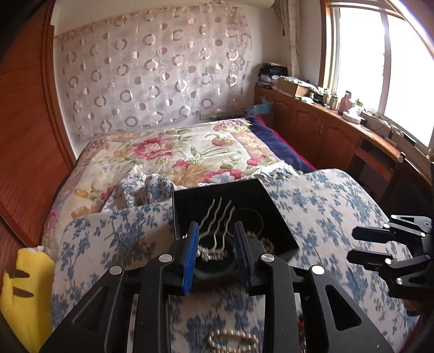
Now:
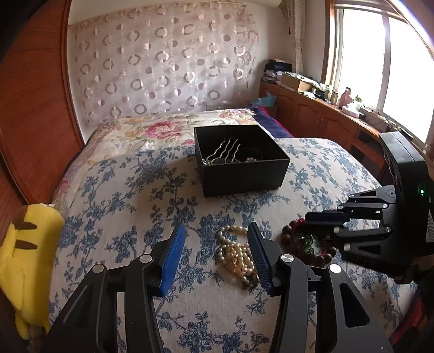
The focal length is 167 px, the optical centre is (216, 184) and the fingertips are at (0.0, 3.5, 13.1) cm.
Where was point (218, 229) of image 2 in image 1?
[207, 334]
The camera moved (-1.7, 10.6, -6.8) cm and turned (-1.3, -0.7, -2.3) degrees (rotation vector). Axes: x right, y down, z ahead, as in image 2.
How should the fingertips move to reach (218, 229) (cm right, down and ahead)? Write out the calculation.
In image 1: (207, 334)
Lens distortion: too large to triangulate
Estimated depth ≈ 20.2 cm
Right of the camera = (x - centre x) × depth / focal length = (218 - 216) × 20.2 / 167 = 0.2 cm
Down from the camera = (y - centre y) × depth / focal length = (229 - 184) × 20.2 / 167 = 5.4 cm
Offset = (right, down, depth) - fingertips = (0.2, 5.4, 20.2) - (0.0, 3.5, 13.1) = (0.2, 1.9, 7.1) cm
Would the fingertips close on that exact spot? no
